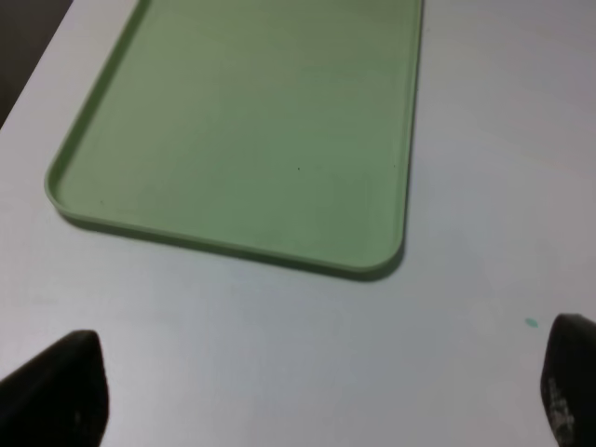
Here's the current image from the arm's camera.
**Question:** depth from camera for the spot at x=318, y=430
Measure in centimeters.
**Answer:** Maybe 33.4 cm.

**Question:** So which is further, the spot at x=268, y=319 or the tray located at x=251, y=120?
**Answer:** The tray located at x=251, y=120.

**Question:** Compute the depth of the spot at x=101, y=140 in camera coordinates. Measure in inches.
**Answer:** Its depth is about 17.4 in.

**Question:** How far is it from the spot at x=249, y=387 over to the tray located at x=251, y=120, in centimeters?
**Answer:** I'd say 21.9 cm.

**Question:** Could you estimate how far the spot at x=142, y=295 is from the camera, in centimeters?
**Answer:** The camera is 37.4 cm from the spot at x=142, y=295.

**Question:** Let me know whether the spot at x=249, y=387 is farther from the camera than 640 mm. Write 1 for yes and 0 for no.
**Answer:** 0

